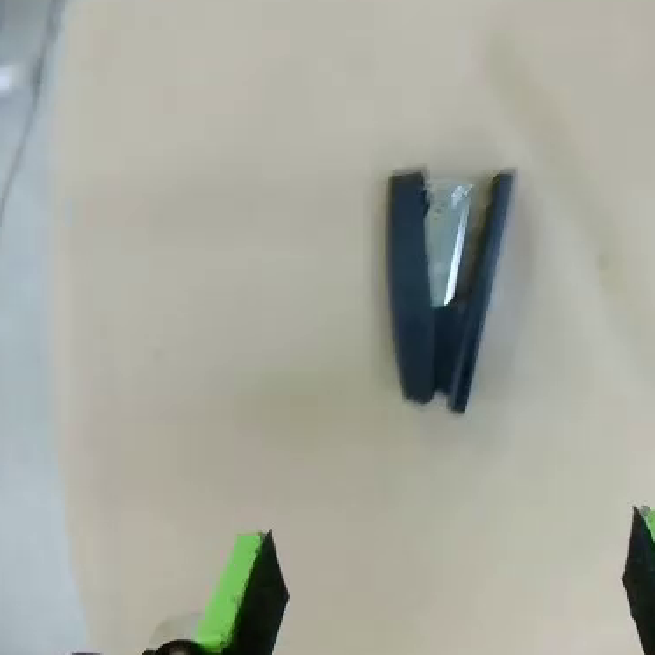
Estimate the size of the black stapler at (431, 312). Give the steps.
True span ≈ 10.7 cm
Opposite edges: (418, 400), (450, 188)
Span in the image = √((450 - 418)² + (400 - 188)²) = 214 px
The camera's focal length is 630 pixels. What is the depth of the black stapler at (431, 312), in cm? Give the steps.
Depth = focal length × true span / span in the image = 630 × 10.7 / 214 = 31.5 cm
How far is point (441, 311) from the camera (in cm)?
31.1
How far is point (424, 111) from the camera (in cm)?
31.8
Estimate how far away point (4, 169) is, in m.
1.170
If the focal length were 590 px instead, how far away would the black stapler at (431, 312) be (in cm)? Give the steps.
Depth = focal length × true span / span in the image = 590 × 10.7 / 214 = 29.5 cm
